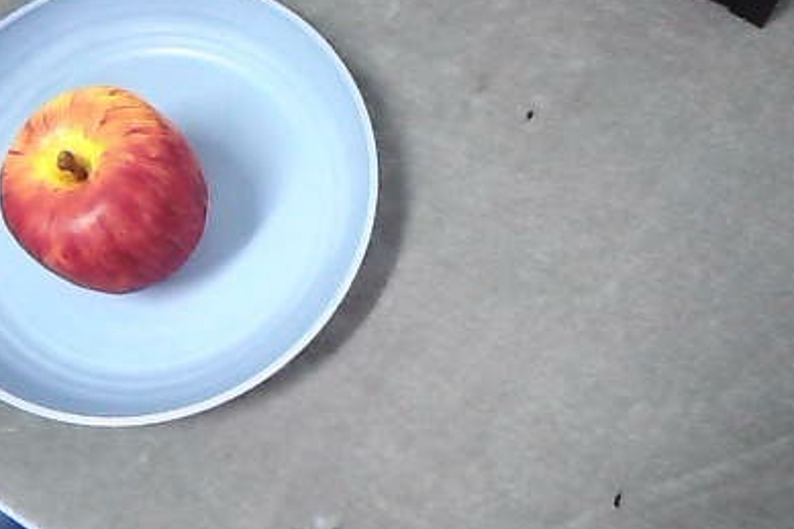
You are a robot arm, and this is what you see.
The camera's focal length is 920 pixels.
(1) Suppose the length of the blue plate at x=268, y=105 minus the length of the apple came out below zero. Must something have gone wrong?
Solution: yes
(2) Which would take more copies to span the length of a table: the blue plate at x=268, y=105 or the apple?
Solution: the apple
